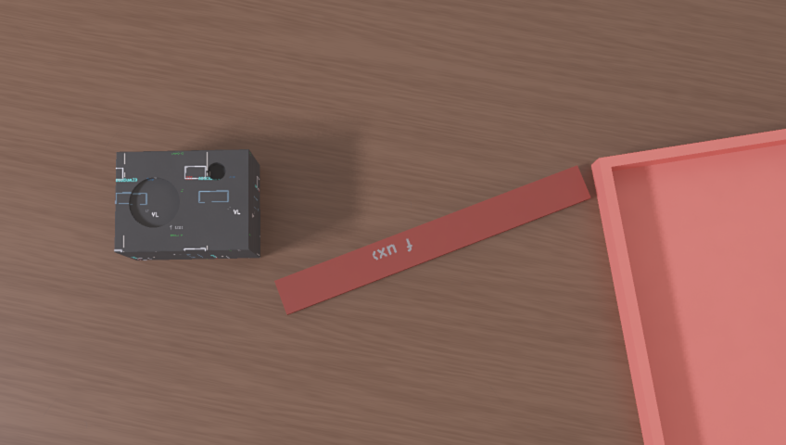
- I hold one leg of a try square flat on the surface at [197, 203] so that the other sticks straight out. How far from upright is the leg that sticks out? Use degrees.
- about 0°
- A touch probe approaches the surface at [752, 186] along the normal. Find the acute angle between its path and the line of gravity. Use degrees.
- about 0°
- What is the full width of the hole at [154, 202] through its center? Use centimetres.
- about 3.2cm
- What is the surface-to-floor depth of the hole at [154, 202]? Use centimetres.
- about 0.3cm
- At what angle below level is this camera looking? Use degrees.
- about 82°
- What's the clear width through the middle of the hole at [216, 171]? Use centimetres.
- about 1.1cm
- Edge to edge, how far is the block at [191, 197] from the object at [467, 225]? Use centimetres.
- about 1.9cm
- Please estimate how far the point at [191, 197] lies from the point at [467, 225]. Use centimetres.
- about 18.2cm
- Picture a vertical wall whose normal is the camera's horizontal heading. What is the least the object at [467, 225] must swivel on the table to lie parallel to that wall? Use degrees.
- about 21°
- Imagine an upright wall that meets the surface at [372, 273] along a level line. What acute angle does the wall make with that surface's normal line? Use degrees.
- about 0°
